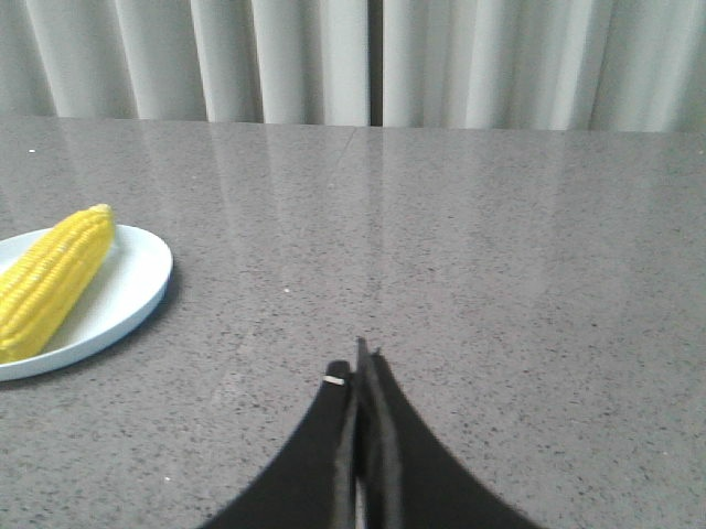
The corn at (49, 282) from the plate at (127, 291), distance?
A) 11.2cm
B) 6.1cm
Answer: B) 6.1cm
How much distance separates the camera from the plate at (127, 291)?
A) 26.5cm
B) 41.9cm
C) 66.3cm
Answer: B) 41.9cm
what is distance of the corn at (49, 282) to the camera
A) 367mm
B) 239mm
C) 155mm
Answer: A) 367mm
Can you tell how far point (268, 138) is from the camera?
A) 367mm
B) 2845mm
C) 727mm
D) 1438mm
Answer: C) 727mm
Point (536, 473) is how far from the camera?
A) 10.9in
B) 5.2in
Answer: A) 10.9in
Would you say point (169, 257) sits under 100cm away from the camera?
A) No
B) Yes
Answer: B) Yes
